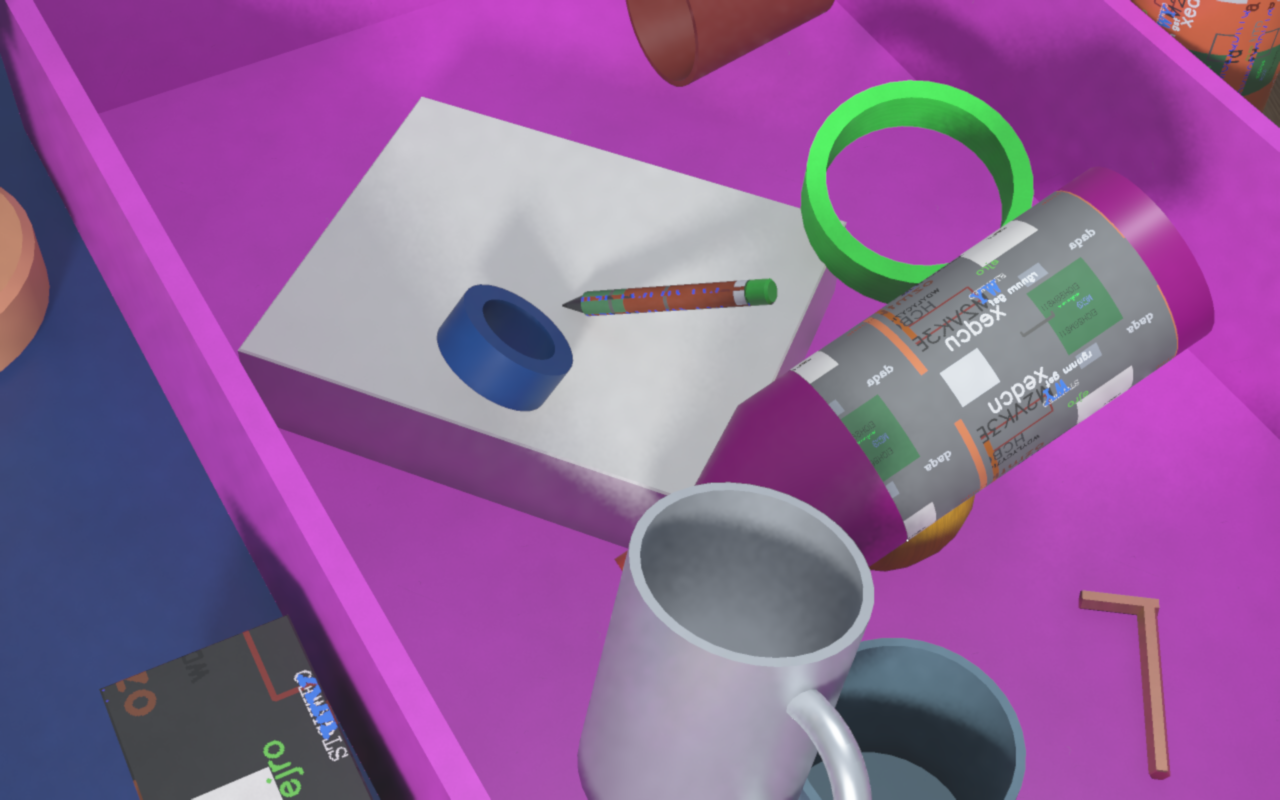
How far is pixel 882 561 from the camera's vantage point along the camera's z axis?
2.112ft

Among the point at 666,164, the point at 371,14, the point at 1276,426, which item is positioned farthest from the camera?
the point at 371,14

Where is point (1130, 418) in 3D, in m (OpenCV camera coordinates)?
(0.204, 0.008, 0.732)

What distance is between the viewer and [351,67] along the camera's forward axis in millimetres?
856

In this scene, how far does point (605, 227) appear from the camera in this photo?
0.730m

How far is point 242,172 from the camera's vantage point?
807 mm

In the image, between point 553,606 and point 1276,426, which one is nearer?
point 553,606

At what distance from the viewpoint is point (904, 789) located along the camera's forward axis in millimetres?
616

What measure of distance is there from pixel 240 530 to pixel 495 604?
0.339ft

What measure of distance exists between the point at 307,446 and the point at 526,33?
274mm

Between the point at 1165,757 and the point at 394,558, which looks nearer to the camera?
the point at 1165,757

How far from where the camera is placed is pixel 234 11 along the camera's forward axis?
828mm

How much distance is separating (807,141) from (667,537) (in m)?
0.377

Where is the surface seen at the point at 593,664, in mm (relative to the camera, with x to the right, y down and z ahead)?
(-17, 97, 648)

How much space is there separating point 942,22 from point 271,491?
42.3 cm

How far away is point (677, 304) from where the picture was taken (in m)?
0.668

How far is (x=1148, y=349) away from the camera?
57.3 cm

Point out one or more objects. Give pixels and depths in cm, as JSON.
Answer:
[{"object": "box", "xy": [548, 250], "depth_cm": 72.1}]
